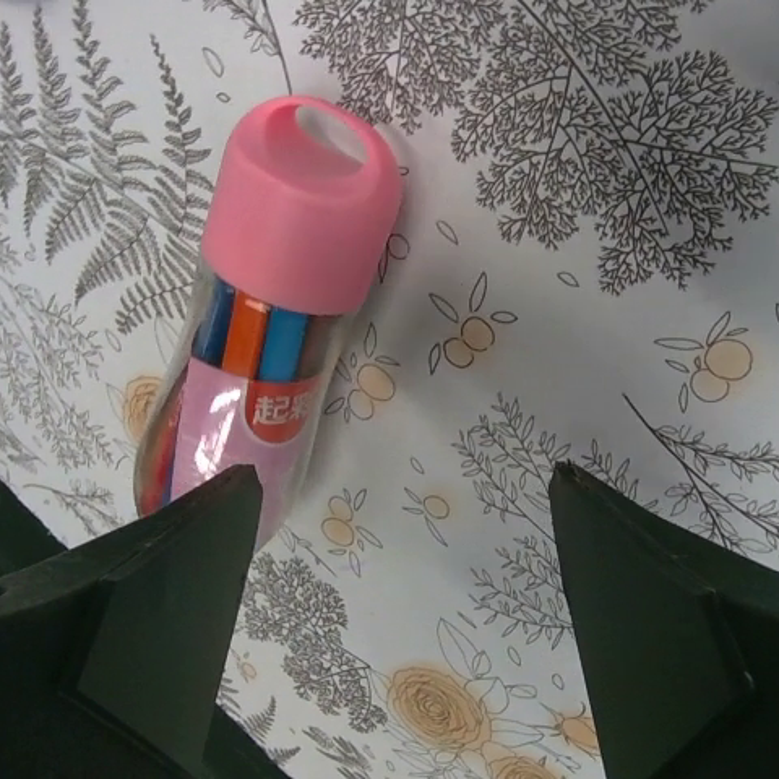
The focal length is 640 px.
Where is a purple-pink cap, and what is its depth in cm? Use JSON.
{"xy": [302, 215], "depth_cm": 13.9}
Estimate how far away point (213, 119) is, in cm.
18.0
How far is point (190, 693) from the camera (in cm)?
10.6
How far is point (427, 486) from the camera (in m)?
0.196
